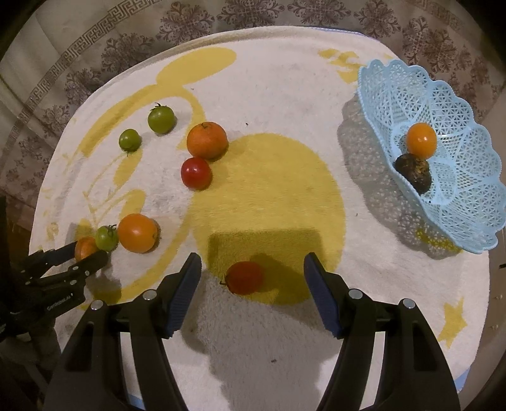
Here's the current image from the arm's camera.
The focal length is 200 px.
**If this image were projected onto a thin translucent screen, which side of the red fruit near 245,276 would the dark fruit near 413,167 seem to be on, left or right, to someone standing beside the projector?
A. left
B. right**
B

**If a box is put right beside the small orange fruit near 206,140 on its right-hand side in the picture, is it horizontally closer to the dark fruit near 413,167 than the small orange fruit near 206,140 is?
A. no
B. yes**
B

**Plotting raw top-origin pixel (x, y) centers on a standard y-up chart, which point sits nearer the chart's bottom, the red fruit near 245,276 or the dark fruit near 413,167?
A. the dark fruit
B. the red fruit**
A

